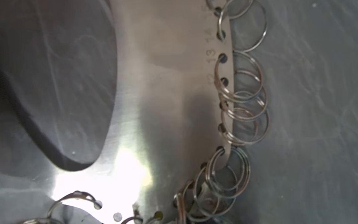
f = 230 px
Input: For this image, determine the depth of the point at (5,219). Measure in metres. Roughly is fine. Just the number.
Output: 0.12
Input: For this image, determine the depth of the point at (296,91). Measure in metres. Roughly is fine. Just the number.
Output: 0.10
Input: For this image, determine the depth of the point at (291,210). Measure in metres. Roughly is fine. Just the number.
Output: 0.10
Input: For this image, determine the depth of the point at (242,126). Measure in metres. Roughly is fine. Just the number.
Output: 0.10
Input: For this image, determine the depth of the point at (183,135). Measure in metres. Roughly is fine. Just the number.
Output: 0.11
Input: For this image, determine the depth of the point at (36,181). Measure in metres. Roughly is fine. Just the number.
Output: 0.11
